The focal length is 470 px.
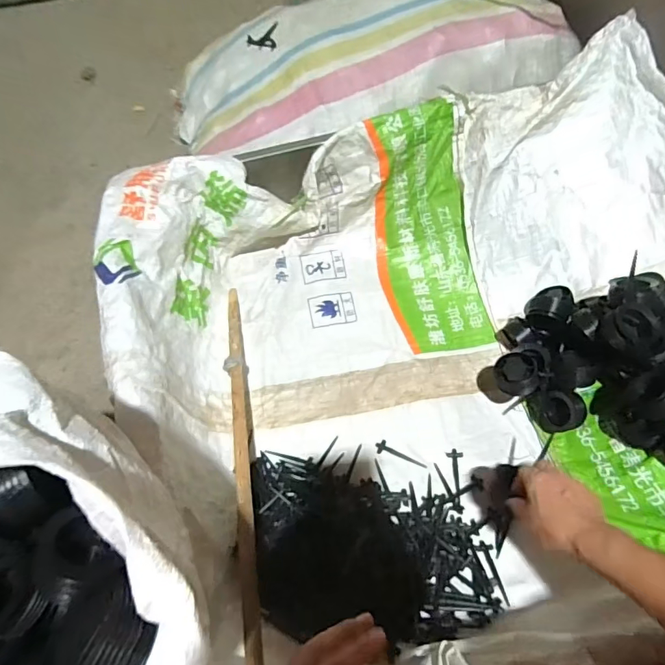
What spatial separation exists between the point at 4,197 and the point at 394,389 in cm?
103.7

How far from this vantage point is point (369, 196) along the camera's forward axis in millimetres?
864

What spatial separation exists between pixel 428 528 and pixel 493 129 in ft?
2.122

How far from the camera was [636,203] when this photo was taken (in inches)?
30.48

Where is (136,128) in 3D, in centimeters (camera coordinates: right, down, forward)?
(-50.7, -52.7, 121.2)

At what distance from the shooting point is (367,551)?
0.590 meters

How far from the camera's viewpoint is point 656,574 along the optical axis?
0.352 metres

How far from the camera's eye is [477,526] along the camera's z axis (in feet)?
2.070

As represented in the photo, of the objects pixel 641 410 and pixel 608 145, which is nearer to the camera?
pixel 641 410

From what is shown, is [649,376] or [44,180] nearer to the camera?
[649,376]

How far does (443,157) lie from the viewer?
0.839m

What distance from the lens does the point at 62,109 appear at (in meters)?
1.428

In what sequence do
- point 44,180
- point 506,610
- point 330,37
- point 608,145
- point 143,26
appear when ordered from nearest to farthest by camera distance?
point 506,610 → point 608,145 → point 330,37 → point 44,180 → point 143,26

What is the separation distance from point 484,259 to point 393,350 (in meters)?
0.237

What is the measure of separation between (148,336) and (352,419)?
329 mm

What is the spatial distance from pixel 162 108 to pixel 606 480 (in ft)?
4.413

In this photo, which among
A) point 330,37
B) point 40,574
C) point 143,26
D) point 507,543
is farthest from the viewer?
point 143,26

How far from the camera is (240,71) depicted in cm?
97.1

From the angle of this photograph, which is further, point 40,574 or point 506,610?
point 506,610

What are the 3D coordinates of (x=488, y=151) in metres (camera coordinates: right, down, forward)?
(0.262, -0.304, 0.791)

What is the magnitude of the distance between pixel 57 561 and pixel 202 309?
0.556m

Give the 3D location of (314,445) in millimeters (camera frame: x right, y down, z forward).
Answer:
(-27, 173, 717)

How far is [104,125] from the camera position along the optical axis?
127.7cm
